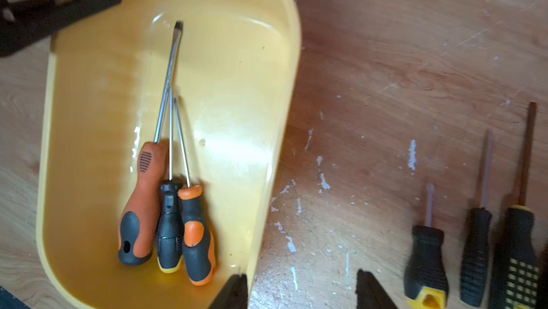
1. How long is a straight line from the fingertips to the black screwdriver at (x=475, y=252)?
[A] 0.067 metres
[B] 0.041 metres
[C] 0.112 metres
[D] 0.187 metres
D
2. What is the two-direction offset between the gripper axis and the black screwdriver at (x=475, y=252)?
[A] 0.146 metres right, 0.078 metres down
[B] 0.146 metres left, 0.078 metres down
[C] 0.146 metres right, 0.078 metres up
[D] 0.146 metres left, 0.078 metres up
A
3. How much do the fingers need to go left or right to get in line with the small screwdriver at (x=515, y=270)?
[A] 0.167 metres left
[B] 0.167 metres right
B
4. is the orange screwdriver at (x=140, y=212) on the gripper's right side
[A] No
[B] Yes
A
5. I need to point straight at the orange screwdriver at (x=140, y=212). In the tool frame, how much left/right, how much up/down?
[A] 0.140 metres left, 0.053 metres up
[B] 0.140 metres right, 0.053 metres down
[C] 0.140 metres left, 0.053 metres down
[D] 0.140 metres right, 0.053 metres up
C
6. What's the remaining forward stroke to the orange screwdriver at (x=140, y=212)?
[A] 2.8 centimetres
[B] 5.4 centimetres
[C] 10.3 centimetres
C
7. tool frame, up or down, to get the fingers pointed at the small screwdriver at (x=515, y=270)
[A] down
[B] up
A
